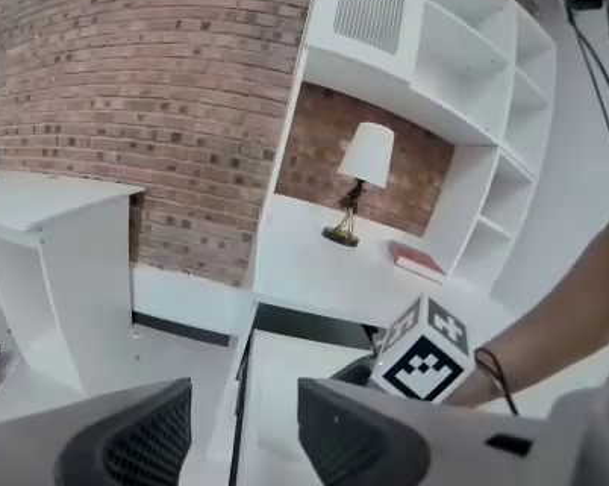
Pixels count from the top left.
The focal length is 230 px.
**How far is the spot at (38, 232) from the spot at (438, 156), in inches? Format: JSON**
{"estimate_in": 56.8}

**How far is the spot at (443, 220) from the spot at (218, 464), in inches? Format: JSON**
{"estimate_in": 50.3}

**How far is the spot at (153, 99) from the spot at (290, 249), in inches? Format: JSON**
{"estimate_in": 32.5}

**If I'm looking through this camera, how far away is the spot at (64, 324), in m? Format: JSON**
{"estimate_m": 0.428}

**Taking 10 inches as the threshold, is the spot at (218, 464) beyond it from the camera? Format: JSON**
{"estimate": true}

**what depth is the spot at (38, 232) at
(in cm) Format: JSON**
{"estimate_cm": 31.9}

